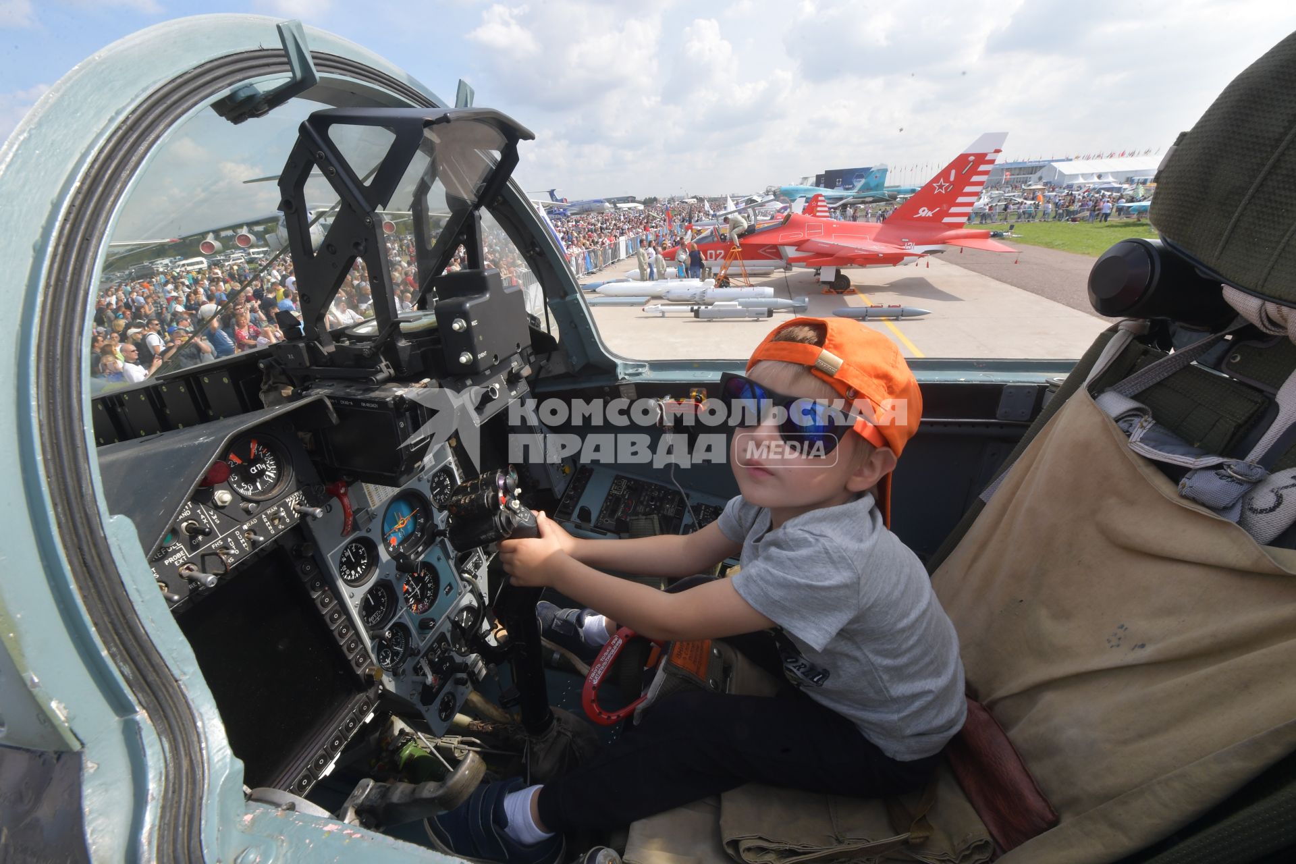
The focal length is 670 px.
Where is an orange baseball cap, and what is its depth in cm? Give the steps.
Location: (858, 383)
Opposite edges: (796, 318), (910, 437)
Apparent size = sqrt((910 - 796)^2 + (437 - 318)^2) = 165 px
Physical size: about 17.1 cm
Depth = focal length * physical size / apparent size = 670 * 17.1 / 165 = 69.4 cm
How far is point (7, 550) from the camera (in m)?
0.482
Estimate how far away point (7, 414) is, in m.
0.503
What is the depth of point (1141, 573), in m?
0.727
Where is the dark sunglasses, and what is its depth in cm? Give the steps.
Location: (791, 414)
Opposite edges: (721, 393), (884, 445)
Apparent size = sqrt((884 - 721)^2 + (445 - 393)^2) = 171 px
Physical size: about 17.9 cm
Depth = focal length * physical size / apparent size = 670 * 17.9 / 171 = 70.1 cm
